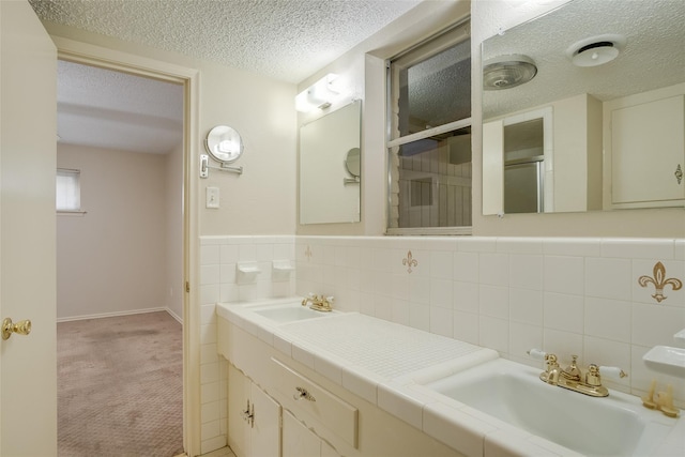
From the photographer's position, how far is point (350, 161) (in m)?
1.97

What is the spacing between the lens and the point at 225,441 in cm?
205

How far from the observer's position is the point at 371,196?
1869 mm

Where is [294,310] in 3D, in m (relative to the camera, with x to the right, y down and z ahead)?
(-0.27, 0.46, 2.03)

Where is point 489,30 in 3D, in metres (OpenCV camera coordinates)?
(0.53, -0.71, 1.31)

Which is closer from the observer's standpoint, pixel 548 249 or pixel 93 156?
pixel 548 249

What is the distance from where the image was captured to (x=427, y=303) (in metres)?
1.45

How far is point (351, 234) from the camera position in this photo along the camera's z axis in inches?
76.0

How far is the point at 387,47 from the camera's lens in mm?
1791

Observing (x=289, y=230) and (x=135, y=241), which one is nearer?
(x=289, y=230)

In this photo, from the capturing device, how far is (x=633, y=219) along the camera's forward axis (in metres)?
0.97

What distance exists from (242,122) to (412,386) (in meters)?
1.77

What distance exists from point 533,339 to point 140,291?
203 inches

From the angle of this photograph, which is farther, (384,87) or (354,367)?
(384,87)

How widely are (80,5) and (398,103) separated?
58.7 inches

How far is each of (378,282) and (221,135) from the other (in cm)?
121

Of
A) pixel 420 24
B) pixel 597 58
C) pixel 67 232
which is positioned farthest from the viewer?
pixel 67 232

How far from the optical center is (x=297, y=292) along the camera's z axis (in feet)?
7.43

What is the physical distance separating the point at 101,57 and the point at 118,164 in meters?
3.60

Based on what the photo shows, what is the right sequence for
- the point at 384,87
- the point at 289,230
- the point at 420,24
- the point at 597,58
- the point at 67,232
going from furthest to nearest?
1. the point at 67,232
2. the point at 289,230
3. the point at 384,87
4. the point at 420,24
5. the point at 597,58

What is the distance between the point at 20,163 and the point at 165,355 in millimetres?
2709

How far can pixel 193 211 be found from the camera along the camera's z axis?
1979mm

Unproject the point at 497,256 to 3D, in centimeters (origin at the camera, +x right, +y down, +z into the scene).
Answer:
(52, 9, 122)
